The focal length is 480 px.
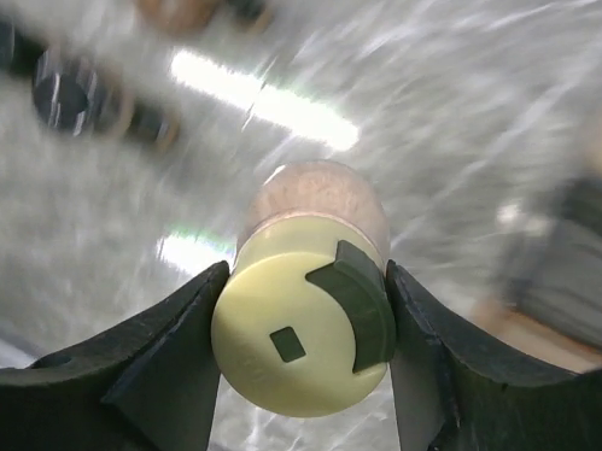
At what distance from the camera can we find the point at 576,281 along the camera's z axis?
0.306 metres

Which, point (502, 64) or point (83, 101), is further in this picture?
point (502, 64)

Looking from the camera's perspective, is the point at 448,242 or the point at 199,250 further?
the point at 199,250

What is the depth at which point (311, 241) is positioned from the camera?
4.66 inches

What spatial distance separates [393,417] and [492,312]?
100 millimetres

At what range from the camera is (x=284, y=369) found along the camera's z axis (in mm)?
122

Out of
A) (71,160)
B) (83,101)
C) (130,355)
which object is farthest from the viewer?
(71,160)

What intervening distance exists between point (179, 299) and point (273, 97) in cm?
25.1

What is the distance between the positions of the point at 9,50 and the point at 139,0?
0.088m

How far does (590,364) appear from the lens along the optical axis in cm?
30.5

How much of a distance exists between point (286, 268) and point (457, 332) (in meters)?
0.043

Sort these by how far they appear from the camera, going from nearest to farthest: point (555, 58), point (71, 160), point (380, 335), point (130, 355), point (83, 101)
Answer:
point (130, 355), point (380, 335), point (83, 101), point (555, 58), point (71, 160)

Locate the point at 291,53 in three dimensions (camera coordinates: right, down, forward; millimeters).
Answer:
(-7, -123, 337)

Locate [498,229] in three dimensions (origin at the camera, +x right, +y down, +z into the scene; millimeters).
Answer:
(134, 3, 315)

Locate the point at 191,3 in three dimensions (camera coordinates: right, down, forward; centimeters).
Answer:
(-7.4, -15.1, 32.0)

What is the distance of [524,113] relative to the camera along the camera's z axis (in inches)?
12.22

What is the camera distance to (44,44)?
27.5 cm

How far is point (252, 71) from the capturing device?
34.2cm

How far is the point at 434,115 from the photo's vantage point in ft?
1.051

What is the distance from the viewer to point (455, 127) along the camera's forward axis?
0.318 metres

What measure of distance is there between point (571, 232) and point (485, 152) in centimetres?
7.7

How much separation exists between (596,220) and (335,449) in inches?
9.38

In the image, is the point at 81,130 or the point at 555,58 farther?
the point at 555,58
